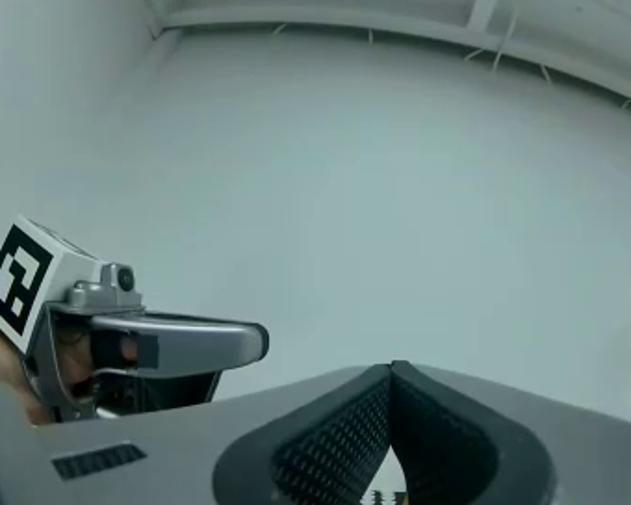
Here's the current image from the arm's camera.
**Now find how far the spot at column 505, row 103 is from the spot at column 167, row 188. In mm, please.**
It comes to 1816 millimeters.

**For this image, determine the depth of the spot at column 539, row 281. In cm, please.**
Depth: 89.3 centimeters.

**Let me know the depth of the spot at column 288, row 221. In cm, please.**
112.8 centimeters, roughly.

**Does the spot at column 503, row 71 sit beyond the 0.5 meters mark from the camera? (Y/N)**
Y.

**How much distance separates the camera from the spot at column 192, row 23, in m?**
Roughly 1.538 meters from the viewpoint.

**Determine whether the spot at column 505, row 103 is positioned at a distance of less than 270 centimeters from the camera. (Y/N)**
Y.

